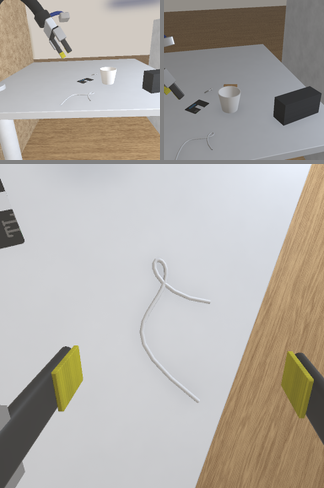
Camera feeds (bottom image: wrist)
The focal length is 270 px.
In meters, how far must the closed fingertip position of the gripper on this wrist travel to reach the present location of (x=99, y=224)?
0.223

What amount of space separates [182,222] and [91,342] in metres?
0.173

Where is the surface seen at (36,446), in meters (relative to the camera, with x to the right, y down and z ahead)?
(-0.122, 0.118, 0.278)

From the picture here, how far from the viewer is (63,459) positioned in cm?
28.3

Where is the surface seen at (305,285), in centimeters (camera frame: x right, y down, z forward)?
(59.3, -16.9, 109.2)

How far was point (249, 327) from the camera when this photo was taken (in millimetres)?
341

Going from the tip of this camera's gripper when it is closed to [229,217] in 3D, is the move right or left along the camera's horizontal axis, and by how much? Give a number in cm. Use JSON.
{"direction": "right", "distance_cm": 7.5}

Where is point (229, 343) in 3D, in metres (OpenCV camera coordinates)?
(0.084, 0.021, 0.333)

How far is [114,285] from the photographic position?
0.989ft

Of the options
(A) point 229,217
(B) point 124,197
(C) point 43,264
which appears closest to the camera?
(C) point 43,264

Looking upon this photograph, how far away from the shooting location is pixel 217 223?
0.335m

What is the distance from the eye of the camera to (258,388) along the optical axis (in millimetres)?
1020

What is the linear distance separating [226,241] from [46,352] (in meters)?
0.242

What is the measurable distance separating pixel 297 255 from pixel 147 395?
103.4 centimetres

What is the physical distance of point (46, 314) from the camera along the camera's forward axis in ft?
0.932

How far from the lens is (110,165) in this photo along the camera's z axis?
30.6 centimetres

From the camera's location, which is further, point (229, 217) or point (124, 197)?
point (229, 217)

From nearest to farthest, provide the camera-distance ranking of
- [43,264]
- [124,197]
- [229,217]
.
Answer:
[43,264] → [124,197] → [229,217]

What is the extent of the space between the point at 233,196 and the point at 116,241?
0.529 feet

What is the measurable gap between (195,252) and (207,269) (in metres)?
0.025

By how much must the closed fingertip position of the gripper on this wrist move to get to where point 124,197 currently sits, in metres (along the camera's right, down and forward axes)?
(-0.051, -0.162, 0.173)

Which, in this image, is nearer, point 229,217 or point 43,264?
point 43,264

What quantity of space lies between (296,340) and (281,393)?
0.726 ft

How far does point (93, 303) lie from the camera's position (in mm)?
296

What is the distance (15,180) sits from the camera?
0.925ft
